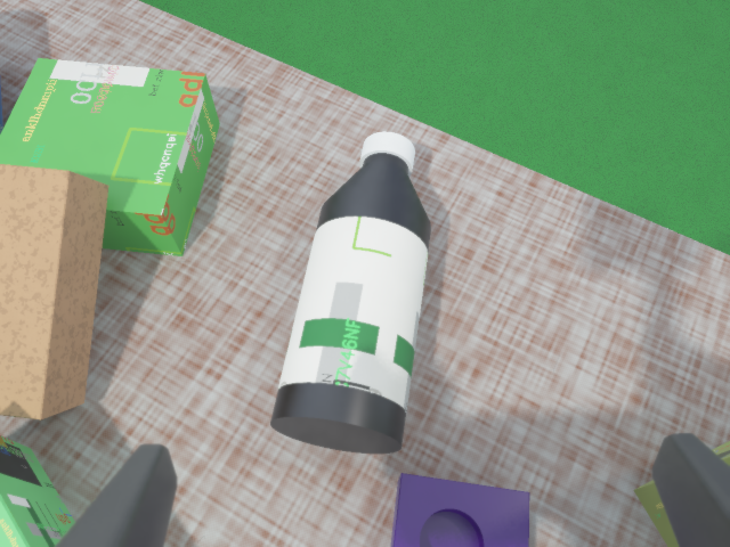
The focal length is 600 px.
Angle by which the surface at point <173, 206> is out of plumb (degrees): 0
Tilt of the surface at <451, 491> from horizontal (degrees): 0
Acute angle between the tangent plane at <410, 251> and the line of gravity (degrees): 47
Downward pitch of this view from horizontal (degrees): 63
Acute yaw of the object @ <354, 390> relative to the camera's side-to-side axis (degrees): 81
